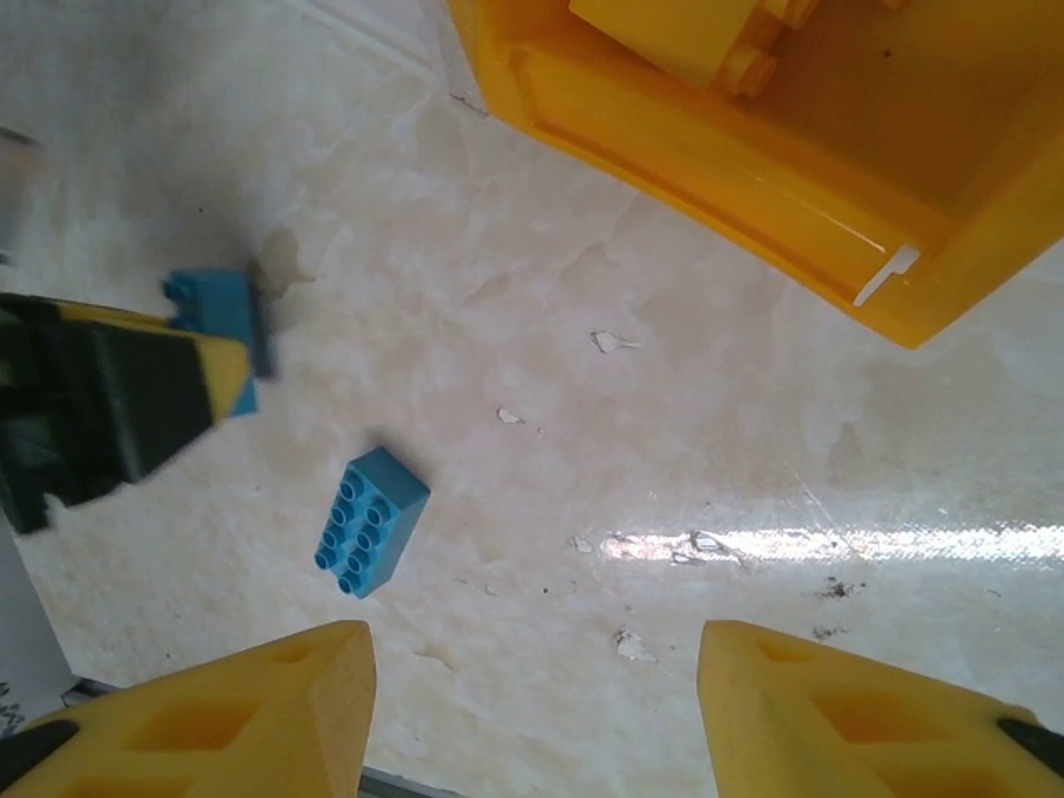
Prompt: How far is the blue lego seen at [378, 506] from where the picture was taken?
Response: 0.263 m

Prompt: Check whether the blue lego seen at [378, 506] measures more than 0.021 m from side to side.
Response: yep

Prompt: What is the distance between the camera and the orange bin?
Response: 0.153 m

